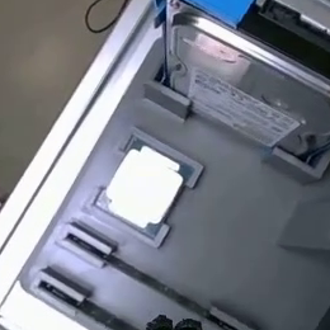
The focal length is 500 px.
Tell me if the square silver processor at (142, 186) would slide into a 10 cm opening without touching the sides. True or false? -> True
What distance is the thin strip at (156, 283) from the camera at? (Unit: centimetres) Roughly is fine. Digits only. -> 34
